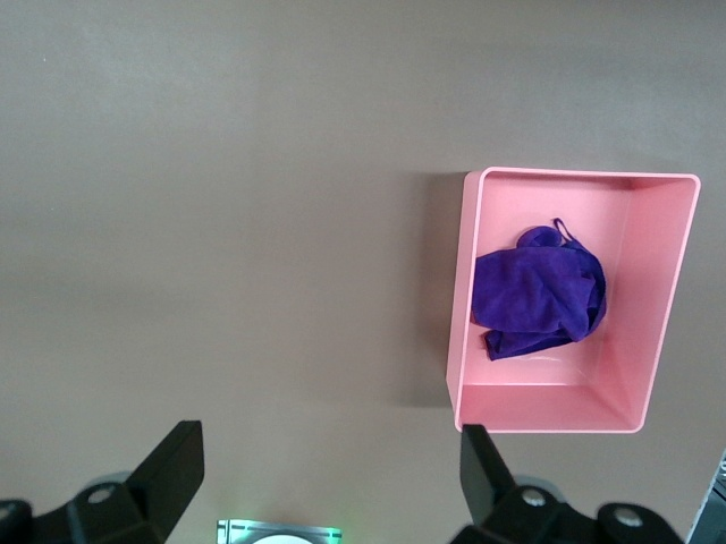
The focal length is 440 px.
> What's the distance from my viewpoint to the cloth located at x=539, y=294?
0.565 meters
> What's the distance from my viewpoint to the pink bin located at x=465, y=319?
0.519 meters
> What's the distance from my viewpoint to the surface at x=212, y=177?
0.545 meters
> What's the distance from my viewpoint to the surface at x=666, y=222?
0.514 meters
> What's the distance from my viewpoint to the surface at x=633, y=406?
0.565 meters
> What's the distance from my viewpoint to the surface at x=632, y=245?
0.574 meters
